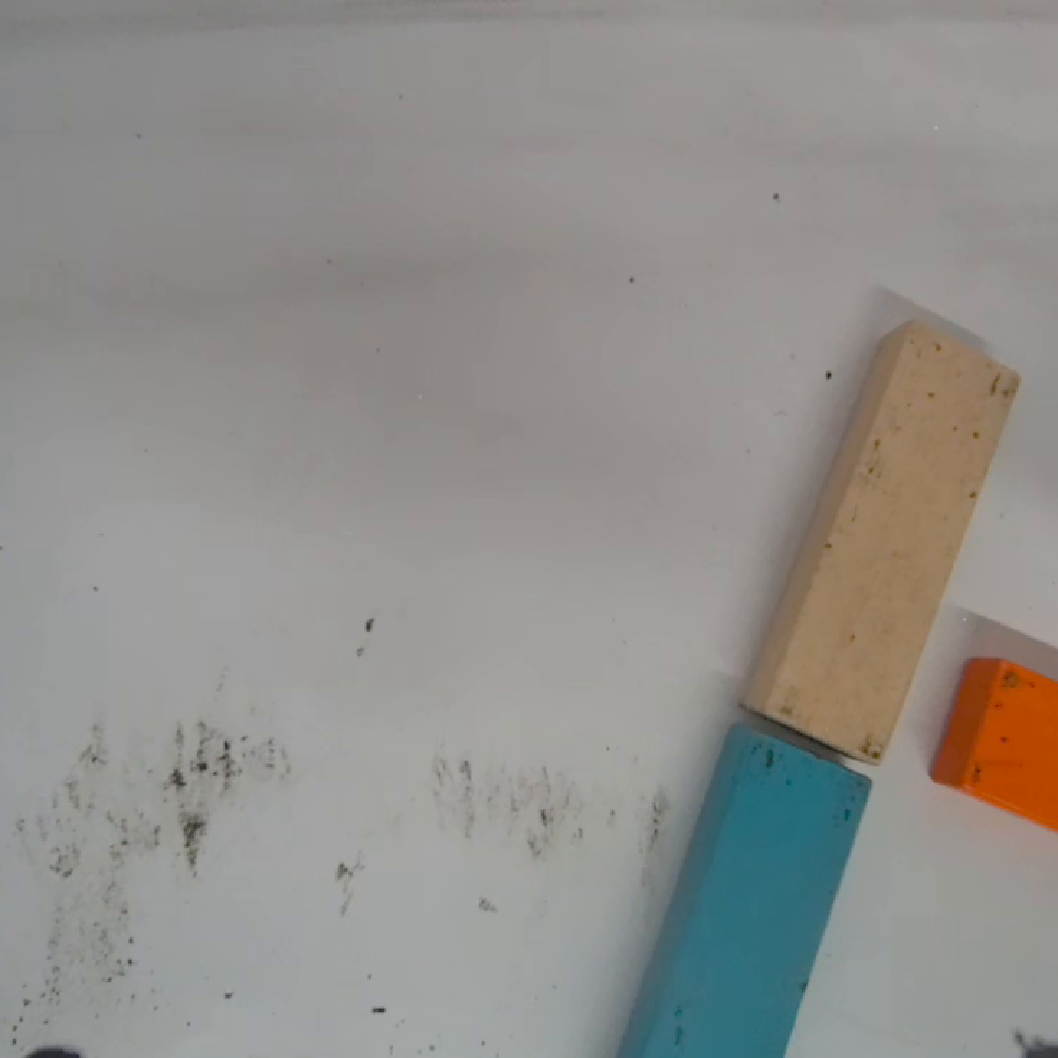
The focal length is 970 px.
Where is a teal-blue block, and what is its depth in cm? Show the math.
Pixel: (775, 831)
Edges: (657, 946), (801, 995)
Size in the image = √((801 - 657)² + (995 - 946)²) = 152 px
Real size ≈ 3.1 cm
Depth = focal length × real size / size in the image = 970 × 3.1 / 152 = 19.8 cm
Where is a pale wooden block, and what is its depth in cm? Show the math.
Pixel: (832, 675)
Edges: (809, 738), (961, 343)
Size in the image = √((961 - 809)² + (738 - 343)²) = 423 px
Real size ≈ 8.9 cm
Depth = focal length × real size / size in the image = 970 × 8.9 / 423 = 20.4 cm
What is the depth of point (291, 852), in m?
0.203
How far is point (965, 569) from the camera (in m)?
0.227
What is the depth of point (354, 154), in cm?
21.4
